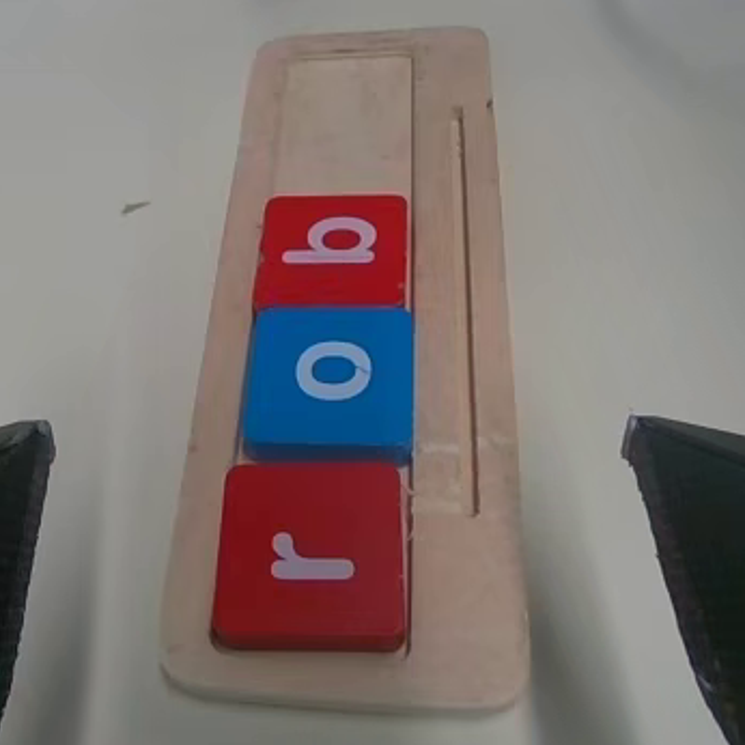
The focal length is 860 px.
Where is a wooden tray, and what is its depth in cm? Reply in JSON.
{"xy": [386, 110], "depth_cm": 19.0}
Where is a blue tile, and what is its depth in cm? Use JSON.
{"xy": [328, 388], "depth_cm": 14.2}
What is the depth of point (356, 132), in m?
0.188
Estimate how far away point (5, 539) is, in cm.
8.9
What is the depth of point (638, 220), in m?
0.169
